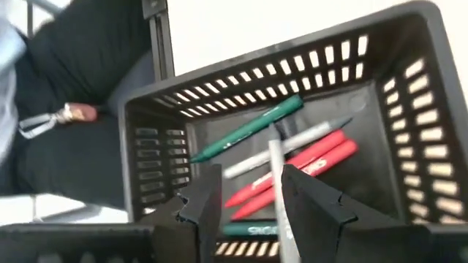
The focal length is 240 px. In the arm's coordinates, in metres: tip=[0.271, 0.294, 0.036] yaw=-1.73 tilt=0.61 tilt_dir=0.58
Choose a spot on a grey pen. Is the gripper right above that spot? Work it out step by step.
Grey pen: pixel (275, 157)
Where the gripper would land: (275, 168)
Offset right in the image ≈ 0.000 m
Offset up in the image ≈ 0.007 m
Image right, in the arm's axes = (cos(yaw), sin(yaw)) = (cos(-1.73), sin(-1.73)) = (-0.159, -0.987)
Image up, in the arm's axes = (-sin(yaw), cos(yaw)) = (0.987, -0.159)
Move = offset right × image right + offset up × image up = 0.000 × (-0.159, -0.987) + 0.007 × (0.987, -0.159) = (0.007, -0.001) m
New position = tip + move = (0.271, 0.294) + (0.007, -0.001) = (0.278, 0.293) m
Distance to move = √(0.007² + (-0.001)²) = 0.007 m
Lined up (within 0.02 m)? 0.007 < 0.02, so yes
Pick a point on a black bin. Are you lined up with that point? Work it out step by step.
Black bin: pixel (368, 69)
Where the gripper would land: (275, 168)
Offset right in the image ≈ 0.050 m
Offset up in the image ≈ 0.054 m
Image right, in the arm's axes = (cos(yaw), sin(yaw)) = (cos(-1.73), sin(-1.73)) = (-0.159, -0.987)
Image up, in the arm's axes = (-sin(yaw), cos(yaw)) = (0.987, -0.159)
Move = offset right × image right + offset up × image up = 0.050 × (-0.159, -0.987) + 0.054 × (0.987, -0.159) = (0.045, -0.058) m
New position = tip + move = (0.271, 0.294) + (0.045, -0.058) = (0.316, 0.236) m
Distance to move = √(0.045² + (-0.058)²) = 0.073 m
Lined up (within 0.02 m)? 0.073 ≥ 0.02, so no
